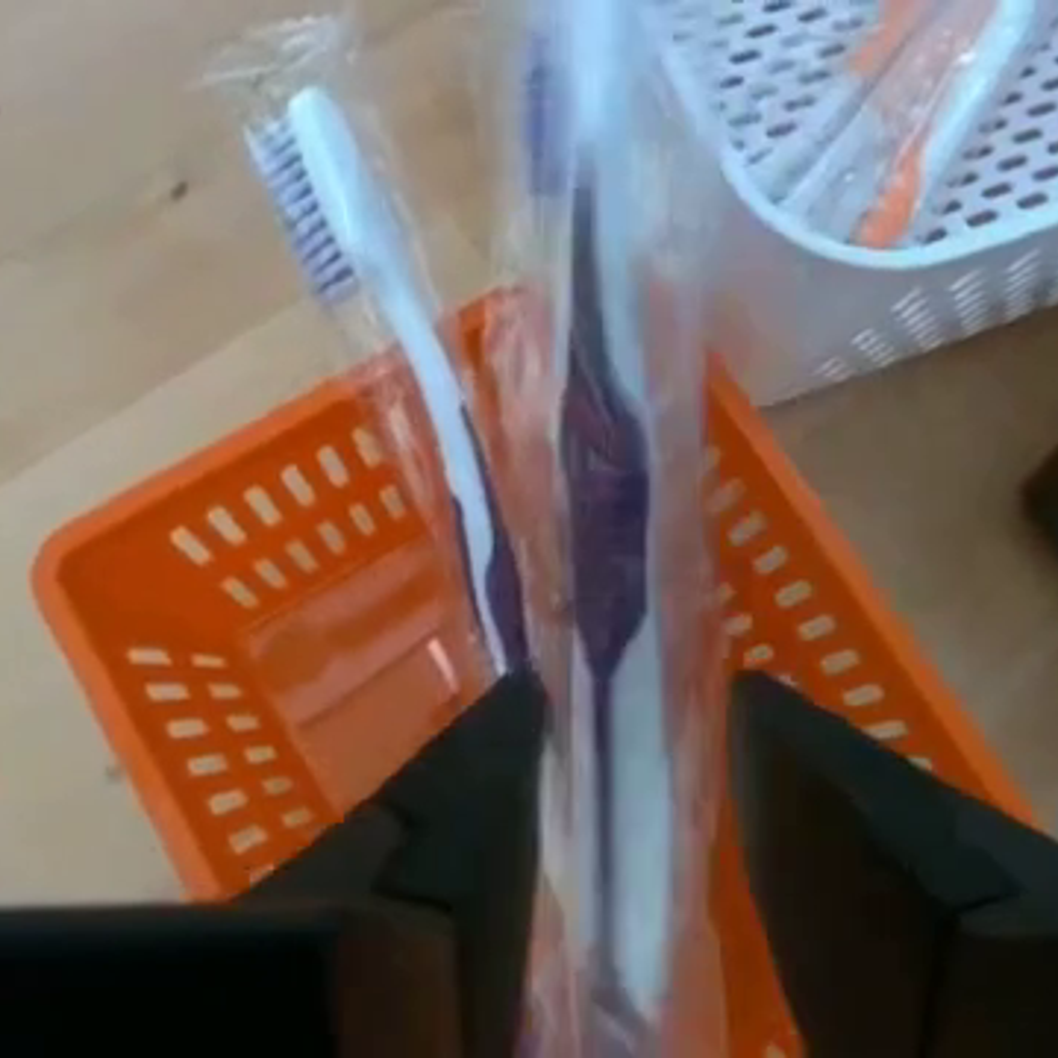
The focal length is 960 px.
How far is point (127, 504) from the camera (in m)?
0.15
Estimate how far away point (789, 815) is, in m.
0.09
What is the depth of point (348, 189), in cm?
14.5
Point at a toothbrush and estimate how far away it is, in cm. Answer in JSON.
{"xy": [339, 216], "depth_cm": 14.5}
